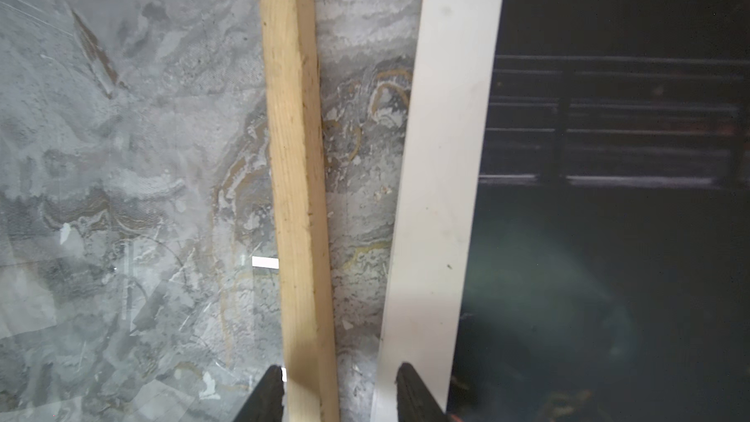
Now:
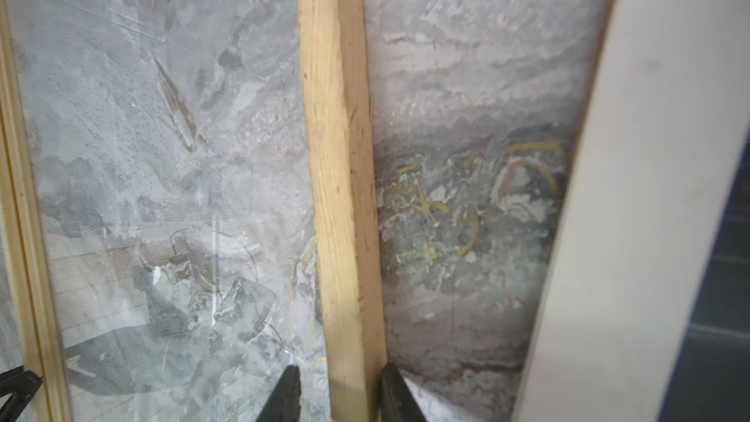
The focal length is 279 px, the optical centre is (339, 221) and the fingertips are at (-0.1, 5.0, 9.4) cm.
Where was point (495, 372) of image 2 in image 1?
[379, 248]
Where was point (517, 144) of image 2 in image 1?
[381, 72]
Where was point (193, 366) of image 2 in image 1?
[108, 323]
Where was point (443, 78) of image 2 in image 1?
[331, 26]
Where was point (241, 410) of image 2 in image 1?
[162, 354]
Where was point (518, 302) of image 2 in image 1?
[390, 189]
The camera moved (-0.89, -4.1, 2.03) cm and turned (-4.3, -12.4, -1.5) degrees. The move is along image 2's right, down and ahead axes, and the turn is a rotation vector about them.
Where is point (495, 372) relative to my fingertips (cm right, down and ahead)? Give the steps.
In image 1: (379, 248)
Lens distortion: small
With the camera's turn undone = (379, 248) rotated by (4.3, 12.4, 1.5) degrees = (443, 230)
Disparity in y = 230 − 372 = -142 px
Pixels from centre = 230 − 221 = 9 px
Depth = (focal length × move down − pixels from centre × move ahead) / disparity = (279 × (-4.1) − 9 × 2.03) / (-142) = (-1143.9 − 18.27) / (-142) = -1162.17 / (-142) = 8.2 cm
Right of the camera ≈ 4.6 cm
Down from the camera ≈ 4.2 cm
From the fingertips = (right, down, depth) − fingertips = (4.6, 4.2, 8.2) − (-0.1, 5.0, 9.4) = (4.7, -0.8, -1.2) cm
Between the fingers? maybe
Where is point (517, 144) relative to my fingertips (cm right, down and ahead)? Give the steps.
In image 1: (381, 72)
Lens distortion: small, but non-square pixels can throw off triangulation
Depth ≈ 7.7 cm
Right of the camera = (x − centre x) × depth / focal length = (517 − 339) × 7.7 / 279 = 4.9 cm
Down from the camera = (y − centre y) × depth / focal length = (144 − 221) × 7.7 / 279 = -2.1 cm
From the fingertips = (right, down, depth) − fingertips = (4.9, -2.1, 7.7) − (-0.1, 5.0, 9.4) = (5.0, -7.1, -1.7) cm
Between the fingers? no
